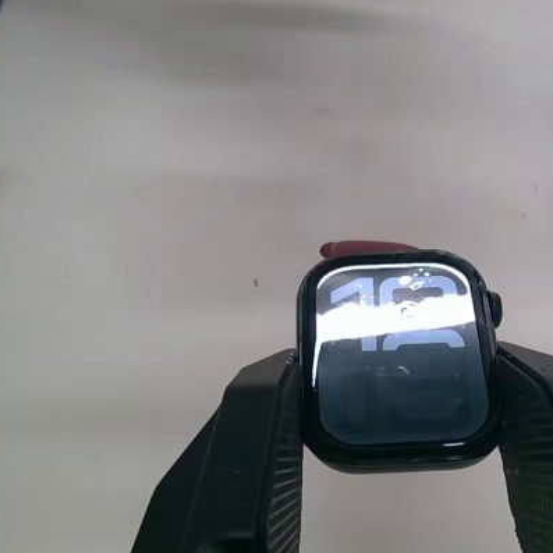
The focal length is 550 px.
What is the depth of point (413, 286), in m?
0.098
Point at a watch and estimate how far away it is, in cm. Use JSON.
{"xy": [397, 344], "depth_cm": 9.4}
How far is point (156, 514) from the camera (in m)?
0.060
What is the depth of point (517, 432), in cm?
8.4
